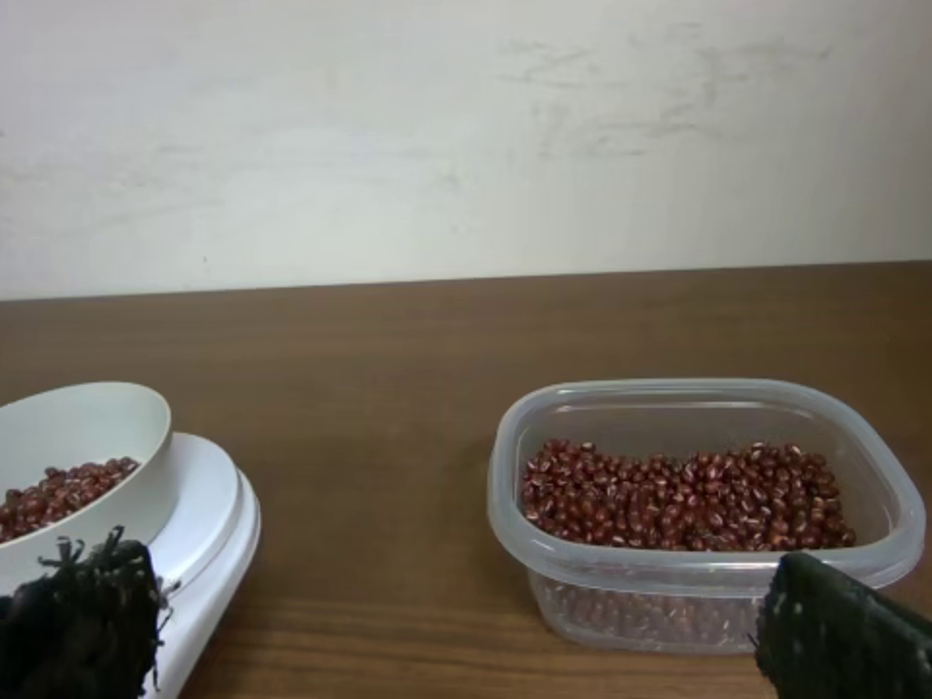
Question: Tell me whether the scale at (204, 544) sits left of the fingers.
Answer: Yes.

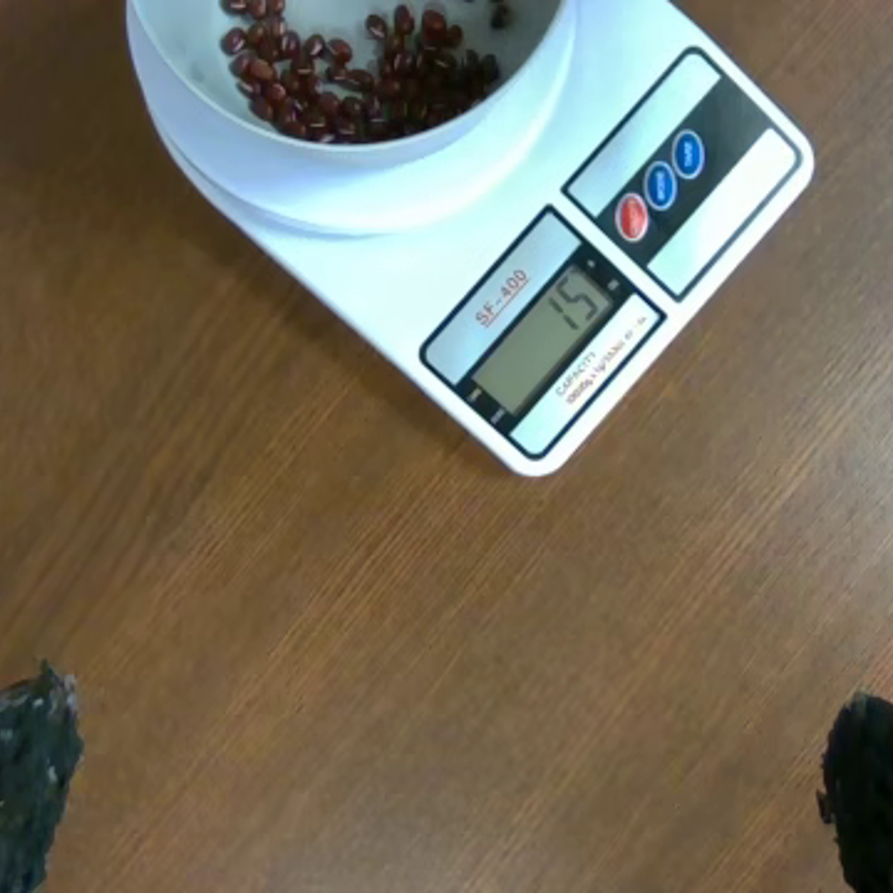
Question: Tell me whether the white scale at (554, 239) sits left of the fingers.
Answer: No.

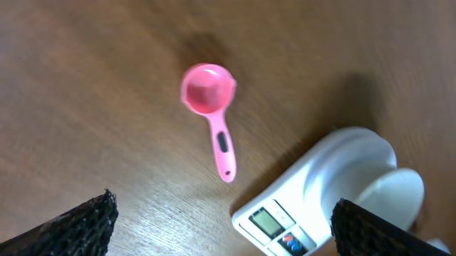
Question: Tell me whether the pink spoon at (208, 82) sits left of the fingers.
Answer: Yes.

